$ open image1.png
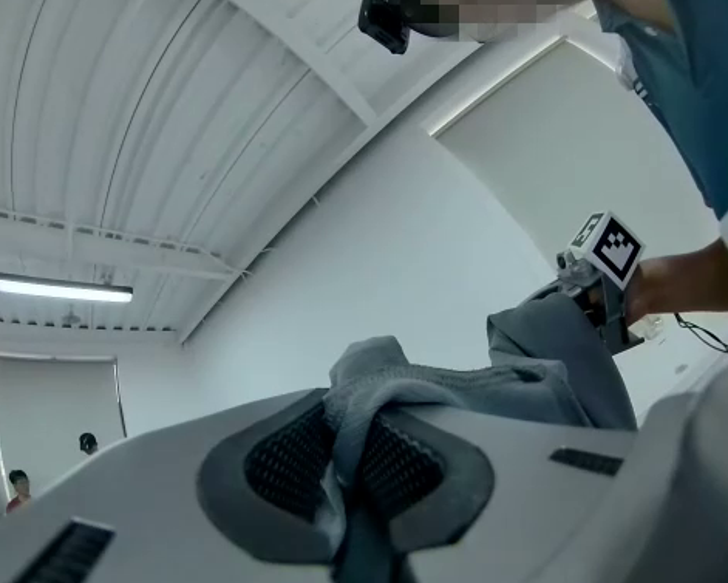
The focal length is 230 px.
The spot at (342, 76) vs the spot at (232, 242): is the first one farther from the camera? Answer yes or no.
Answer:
No
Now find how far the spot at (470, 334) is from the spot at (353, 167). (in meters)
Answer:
1.37 m
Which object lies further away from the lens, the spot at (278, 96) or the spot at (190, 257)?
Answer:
The spot at (190, 257)
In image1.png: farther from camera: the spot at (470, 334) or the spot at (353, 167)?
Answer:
The spot at (353, 167)
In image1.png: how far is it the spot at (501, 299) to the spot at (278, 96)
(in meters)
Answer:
1.68 m
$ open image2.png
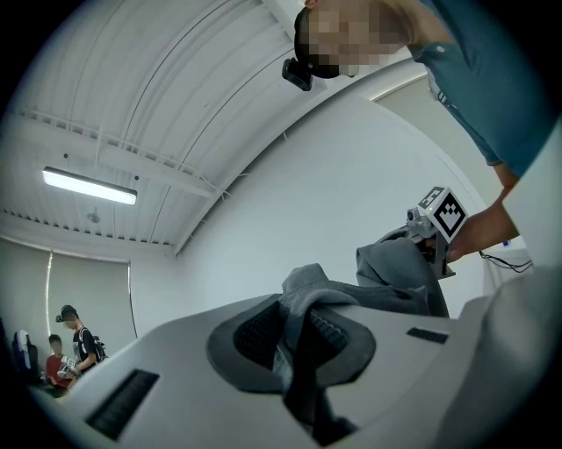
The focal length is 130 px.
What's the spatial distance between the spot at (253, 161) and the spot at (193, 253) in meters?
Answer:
1.85 m
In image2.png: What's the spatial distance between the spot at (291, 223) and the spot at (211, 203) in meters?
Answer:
1.19 m
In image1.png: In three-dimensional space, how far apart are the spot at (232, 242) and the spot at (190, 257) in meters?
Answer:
0.41 m
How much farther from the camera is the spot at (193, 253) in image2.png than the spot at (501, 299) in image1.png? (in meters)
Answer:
0.92 m
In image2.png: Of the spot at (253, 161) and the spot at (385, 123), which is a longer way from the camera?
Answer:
The spot at (253, 161)
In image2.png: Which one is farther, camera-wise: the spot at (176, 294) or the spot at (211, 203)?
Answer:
The spot at (176, 294)
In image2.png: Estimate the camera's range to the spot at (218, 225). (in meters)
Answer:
1.74 m
